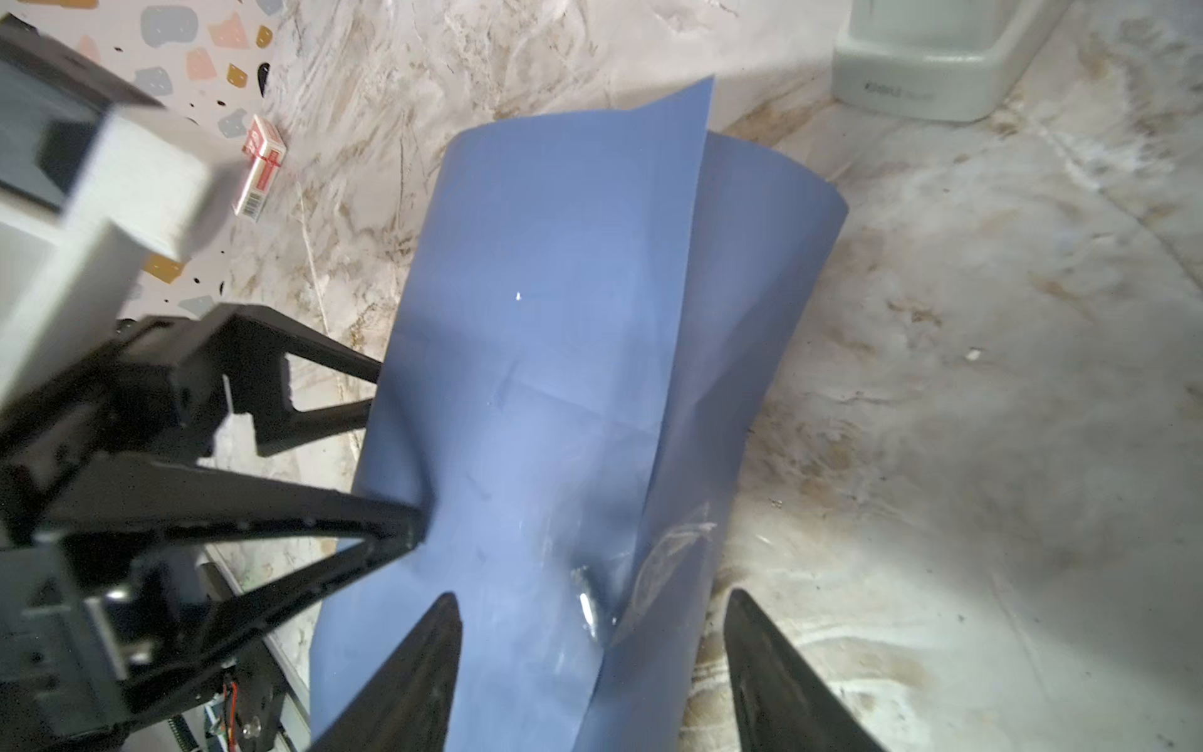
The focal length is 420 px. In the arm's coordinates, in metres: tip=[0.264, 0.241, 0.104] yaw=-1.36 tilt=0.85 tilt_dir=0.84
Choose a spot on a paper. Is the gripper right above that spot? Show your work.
Paper: at (624, 249)
Going straight down, the gripper lands at: (614, 599)
Offset right in the picture ~ 0.009 m
Offset up in the picture ~ 0.080 m
Picture right, in the arm's axes = (cos(yaw), sin(yaw)) = (cos(-1.36), sin(-1.36)) = (0.209, -0.978)
Picture up, in the arm's axes = (-sin(yaw), cos(yaw)) = (0.978, 0.209)
Move = offset right * picture right + offset up * picture up = 0.009 * (0.209, -0.978) + 0.080 * (0.978, 0.209) = (0.080, 0.008) m
Target = tip + move = (0.264, 0.241) + (0.080, 0.008) = (0.344, 0.249) m
Length of the move = sqrt(0.080**2 + 0.008**2) = 0.080 m
Lined up (within 0.02 m)? 0.080 >= 0.02, so no
